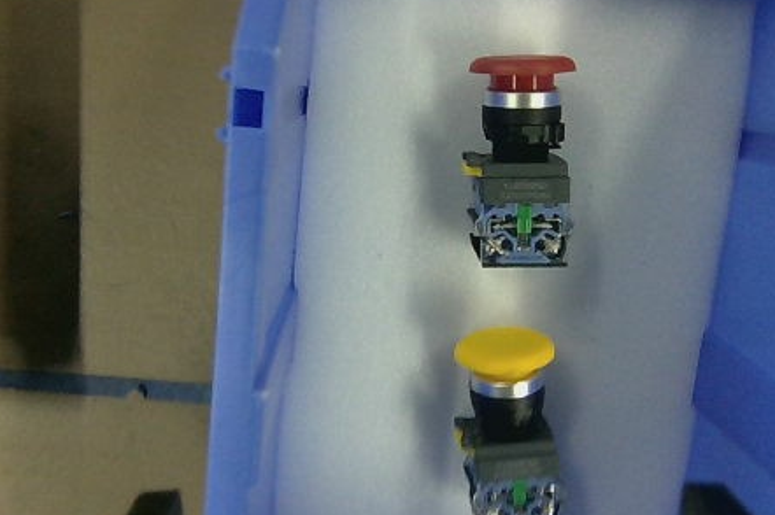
<question>Which way along the image's horizontal axis does the yellow button at pixel x=509, y=352 need to go to meet the white foam? Reply with left or right.</question>
<answer>left</answer>
<question>Along the horizontal axis of the image, is the white foam left or right of the red button at pixel x=516, y=72?</question>
<answer>left</answer>
<question>To reach the white foam, which vertical direction in the picture must the red button at pixel x=516, y=72 travel?</question>
<answer>down</answer>
